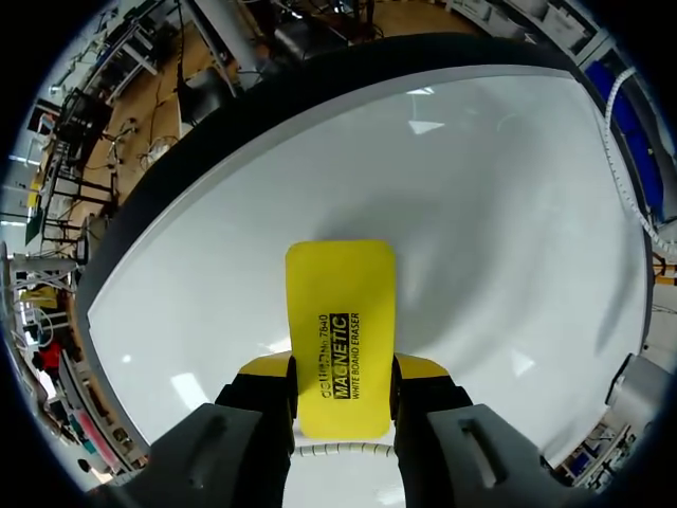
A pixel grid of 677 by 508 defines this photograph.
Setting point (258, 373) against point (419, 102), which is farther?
point (419, 102)

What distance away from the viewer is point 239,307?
5.16 inches

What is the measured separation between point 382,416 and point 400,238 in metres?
0.095

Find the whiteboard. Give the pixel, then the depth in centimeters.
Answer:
(497, 211), 11.8 centimeters

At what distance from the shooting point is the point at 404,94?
4.83 inches

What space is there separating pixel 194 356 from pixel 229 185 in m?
0.133

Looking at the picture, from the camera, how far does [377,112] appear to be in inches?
4.90

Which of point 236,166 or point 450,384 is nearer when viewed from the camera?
point 450,384

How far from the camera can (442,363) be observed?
121 millimetres

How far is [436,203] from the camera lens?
4.79 inches

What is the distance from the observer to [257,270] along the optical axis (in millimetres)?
130

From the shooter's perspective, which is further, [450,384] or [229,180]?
[229,180]

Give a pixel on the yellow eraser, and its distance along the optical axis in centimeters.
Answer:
(342, 318), 8.9 centimeters

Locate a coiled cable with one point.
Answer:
(614, 157)

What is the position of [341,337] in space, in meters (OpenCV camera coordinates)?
(-0.001, 0.032, 0.089)

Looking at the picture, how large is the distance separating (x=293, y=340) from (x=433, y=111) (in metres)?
0.163

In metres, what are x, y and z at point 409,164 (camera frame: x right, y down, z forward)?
(0.040, -0.057, 0.123)

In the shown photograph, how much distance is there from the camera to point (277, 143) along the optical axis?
0.425 feet

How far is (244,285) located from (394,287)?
93 mm

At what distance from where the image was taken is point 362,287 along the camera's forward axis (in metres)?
0.090
